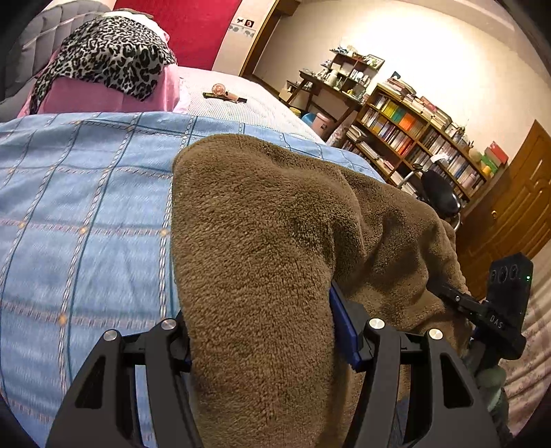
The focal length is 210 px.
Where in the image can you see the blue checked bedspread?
[86,214]

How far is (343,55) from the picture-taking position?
7.338 ft

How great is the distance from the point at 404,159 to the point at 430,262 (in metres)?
2.14

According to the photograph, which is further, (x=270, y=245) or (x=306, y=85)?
(x=306, y=85)

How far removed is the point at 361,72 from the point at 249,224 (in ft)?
10.29

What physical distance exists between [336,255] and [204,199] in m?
0.07

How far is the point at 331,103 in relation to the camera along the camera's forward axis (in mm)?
2730

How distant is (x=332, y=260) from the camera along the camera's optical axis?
0.10 metres

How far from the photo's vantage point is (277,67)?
3.73 m

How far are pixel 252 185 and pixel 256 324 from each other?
0.06 meters

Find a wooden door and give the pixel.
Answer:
(516,214)

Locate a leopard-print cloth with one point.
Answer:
(110, 59)

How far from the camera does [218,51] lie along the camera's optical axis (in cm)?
230.3

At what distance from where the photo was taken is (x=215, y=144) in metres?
0.11

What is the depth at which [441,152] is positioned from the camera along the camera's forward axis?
145.6 cm

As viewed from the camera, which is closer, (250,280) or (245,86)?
(250,280)

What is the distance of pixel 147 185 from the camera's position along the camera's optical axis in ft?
1.01

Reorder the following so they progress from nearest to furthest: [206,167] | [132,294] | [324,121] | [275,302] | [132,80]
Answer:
[275,302] < [206,167] < [132,294] < [132,80] < [324,121]

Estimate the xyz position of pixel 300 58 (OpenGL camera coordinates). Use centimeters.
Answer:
(54.1, 329.3, -311.0)

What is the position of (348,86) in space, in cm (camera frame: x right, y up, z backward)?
(107.7, 200.0, -235.5)
